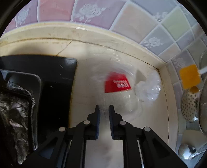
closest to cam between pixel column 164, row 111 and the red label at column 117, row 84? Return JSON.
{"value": "red label at column 117, row 84"}
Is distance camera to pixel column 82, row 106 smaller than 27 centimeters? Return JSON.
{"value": true}
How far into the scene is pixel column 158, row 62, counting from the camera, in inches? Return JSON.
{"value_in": 9.5}
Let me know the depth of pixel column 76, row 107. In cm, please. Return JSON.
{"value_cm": 12.0}
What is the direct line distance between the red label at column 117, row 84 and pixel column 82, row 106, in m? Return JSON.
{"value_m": 0.069}
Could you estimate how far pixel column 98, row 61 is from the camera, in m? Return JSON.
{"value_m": 0.171}
